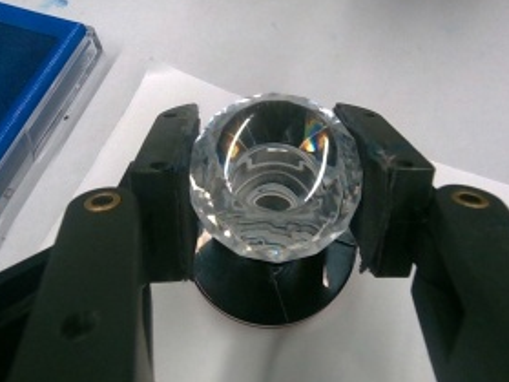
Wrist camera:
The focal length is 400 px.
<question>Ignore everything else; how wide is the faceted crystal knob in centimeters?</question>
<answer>3.7 cm.</answer>
